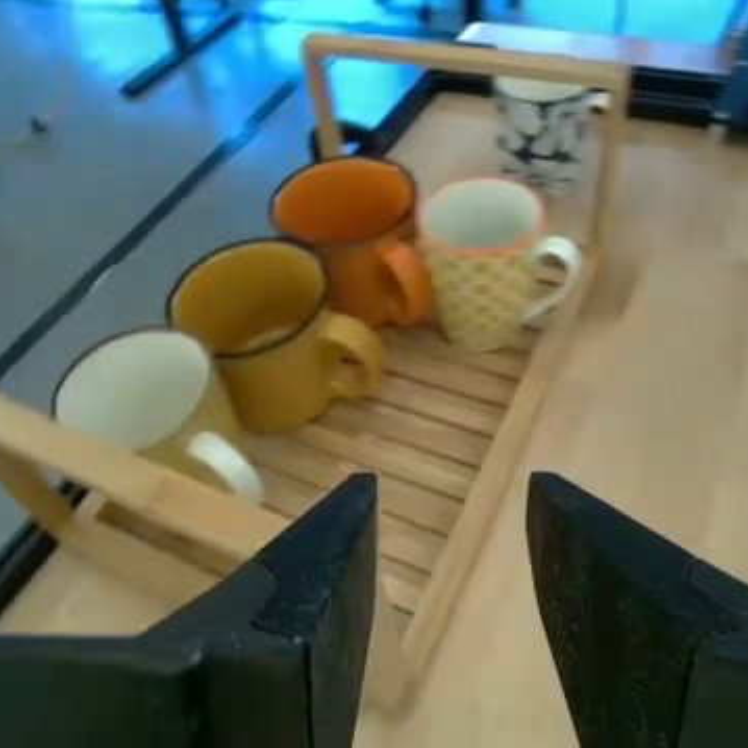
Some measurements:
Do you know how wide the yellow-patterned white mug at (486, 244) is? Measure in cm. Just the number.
9.4
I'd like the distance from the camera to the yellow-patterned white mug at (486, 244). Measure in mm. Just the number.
483
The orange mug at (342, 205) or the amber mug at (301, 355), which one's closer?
amber mug
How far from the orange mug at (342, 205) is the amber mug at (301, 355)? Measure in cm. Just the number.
16.6
